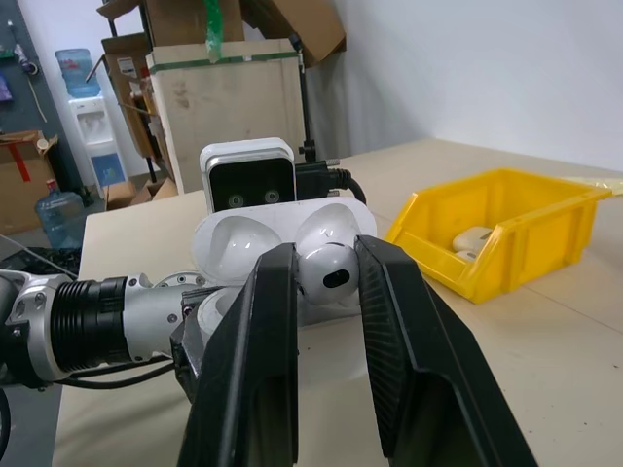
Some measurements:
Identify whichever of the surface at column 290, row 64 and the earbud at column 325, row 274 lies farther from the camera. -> The surface at column 290, row 64 is deeper.
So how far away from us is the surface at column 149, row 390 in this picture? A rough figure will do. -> Looks like 30 centimetres.
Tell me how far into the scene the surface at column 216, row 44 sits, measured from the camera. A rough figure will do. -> That's 102 centimetres.
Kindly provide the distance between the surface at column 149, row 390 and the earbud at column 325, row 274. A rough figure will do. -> They're about 26 centimetres apart.
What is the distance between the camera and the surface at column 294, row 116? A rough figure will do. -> About 123 centimetres.
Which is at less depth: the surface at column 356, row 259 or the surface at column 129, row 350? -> The surface at column 356, row 259, I think.
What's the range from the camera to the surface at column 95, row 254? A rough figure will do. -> Roughly 55 centimetres.
